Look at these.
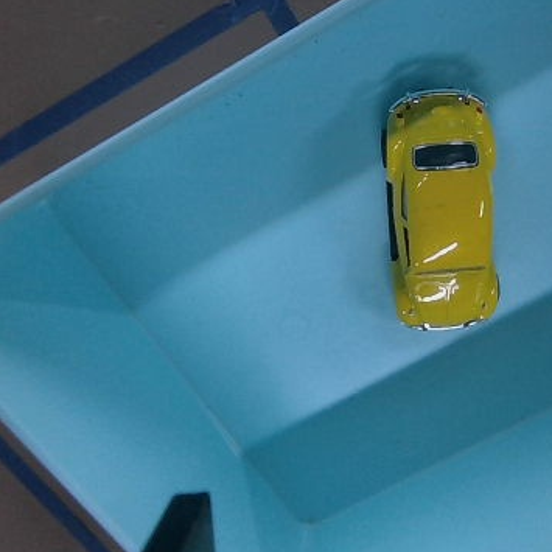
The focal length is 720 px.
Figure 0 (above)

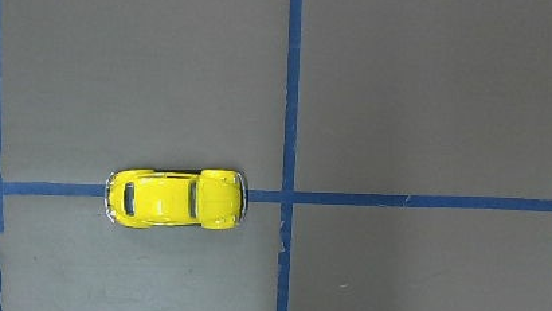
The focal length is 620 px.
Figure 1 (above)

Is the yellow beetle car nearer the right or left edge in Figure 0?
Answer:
Right.
